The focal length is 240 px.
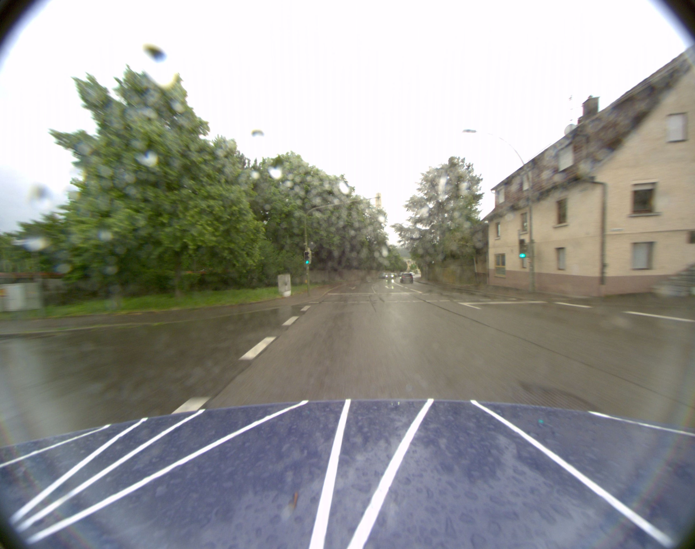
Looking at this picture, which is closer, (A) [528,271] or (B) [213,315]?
(B) [213,315]

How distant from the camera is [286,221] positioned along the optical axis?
25.1 m

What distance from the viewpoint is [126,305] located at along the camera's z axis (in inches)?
399

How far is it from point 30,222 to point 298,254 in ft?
60.3

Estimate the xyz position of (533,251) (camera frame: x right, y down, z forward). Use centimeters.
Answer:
(1080, -153, 1426)

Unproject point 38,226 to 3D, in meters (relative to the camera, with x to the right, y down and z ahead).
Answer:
(-13.73, -2.24, 10.80)

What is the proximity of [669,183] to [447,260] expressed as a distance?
25.5 metres

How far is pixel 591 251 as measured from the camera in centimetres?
1104

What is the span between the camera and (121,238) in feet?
27.3

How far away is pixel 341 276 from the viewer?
144ft

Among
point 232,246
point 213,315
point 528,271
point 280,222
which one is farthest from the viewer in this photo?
point 280,222

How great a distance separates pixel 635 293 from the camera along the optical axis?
10.6 metres

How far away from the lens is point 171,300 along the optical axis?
12104 mm

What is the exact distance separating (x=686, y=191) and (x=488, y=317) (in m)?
10.4

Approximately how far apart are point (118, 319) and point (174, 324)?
2298 millimetres

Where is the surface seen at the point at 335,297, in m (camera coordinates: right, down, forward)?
(-0.96, 1.40, 17.17)

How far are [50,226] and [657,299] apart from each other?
26.4 meters

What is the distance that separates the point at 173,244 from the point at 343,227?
25.9 m

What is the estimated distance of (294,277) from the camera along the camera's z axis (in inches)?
920

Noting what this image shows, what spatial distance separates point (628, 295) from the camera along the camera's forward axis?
10.7m

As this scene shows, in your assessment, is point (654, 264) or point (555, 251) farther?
point (555, 251)

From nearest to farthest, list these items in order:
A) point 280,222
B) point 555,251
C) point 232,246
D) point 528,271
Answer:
point 232,246, point 555,251, point 528,271, point 280,222
